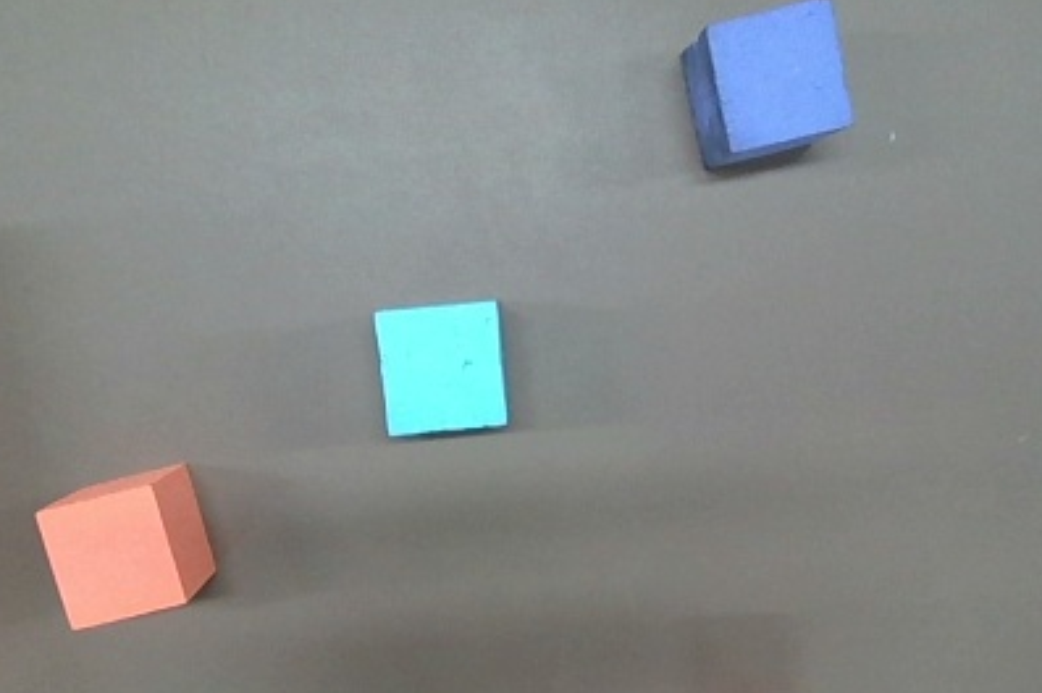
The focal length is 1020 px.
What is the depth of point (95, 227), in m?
0.53
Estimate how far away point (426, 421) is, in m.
0.49
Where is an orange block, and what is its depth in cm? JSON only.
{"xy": [124, 542], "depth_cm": 49.4}
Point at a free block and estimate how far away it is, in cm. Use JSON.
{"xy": [767, 69], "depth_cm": 46.1}
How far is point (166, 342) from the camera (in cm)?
53.9
